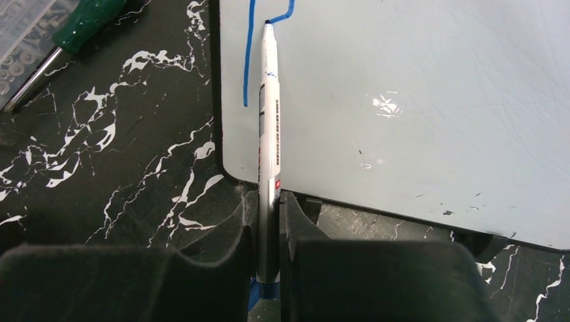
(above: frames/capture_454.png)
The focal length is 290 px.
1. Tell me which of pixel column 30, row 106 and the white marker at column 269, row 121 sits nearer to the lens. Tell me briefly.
the white marker at column 269, row 121
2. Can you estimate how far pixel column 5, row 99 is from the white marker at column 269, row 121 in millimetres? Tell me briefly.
Best guess: 271 mm.
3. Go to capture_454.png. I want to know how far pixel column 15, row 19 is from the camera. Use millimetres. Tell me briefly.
Close to 233 mm.
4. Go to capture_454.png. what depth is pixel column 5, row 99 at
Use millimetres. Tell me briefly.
Roughly 255 mm from the viewpoint.
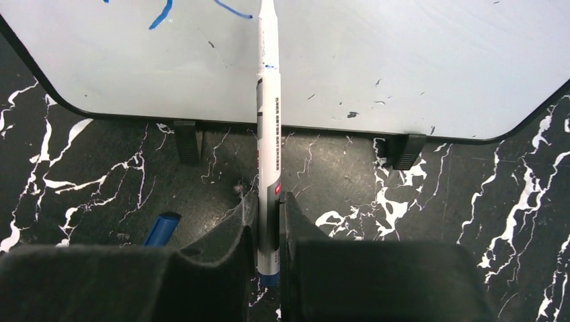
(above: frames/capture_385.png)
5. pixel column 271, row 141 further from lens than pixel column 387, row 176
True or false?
False.
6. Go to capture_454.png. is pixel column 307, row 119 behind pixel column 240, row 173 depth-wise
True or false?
False.
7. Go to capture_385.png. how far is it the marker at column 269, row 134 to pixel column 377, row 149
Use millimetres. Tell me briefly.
Estimated: 132 mm.
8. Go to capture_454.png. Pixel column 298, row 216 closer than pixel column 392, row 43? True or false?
True.
